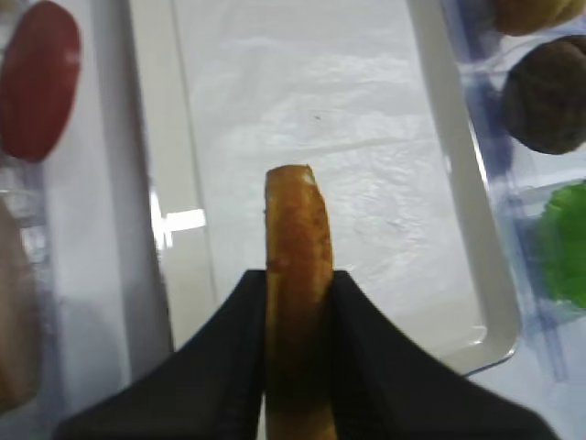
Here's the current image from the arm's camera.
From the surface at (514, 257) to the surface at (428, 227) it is 3.5 inches.
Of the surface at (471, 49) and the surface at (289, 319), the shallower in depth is the surface at (289, 319).
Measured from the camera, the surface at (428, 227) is 13.9 inches away.
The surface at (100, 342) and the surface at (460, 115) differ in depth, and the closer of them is the surface at (100, 342).
